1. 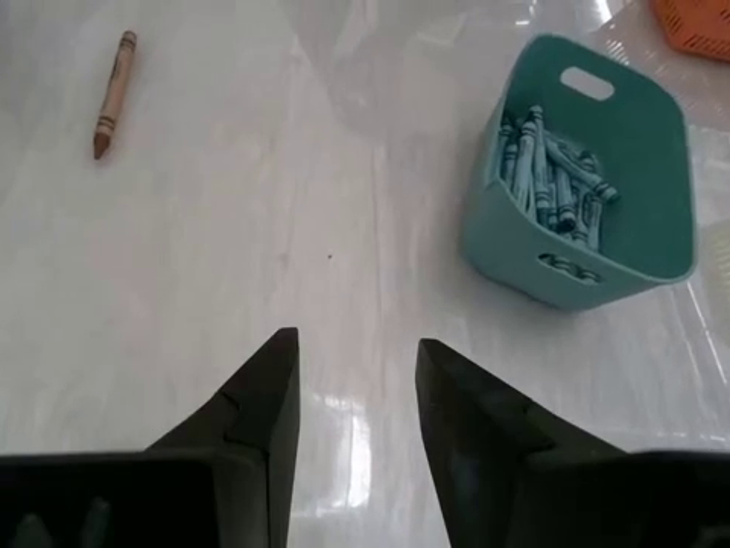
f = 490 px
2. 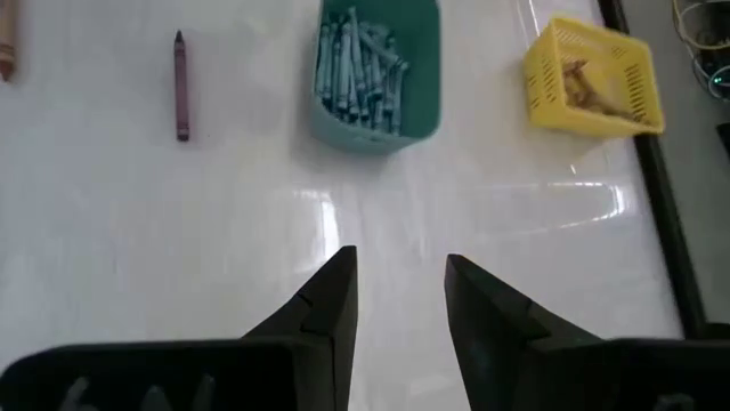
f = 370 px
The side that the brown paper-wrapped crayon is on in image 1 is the left.
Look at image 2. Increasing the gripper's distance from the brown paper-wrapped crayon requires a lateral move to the right.
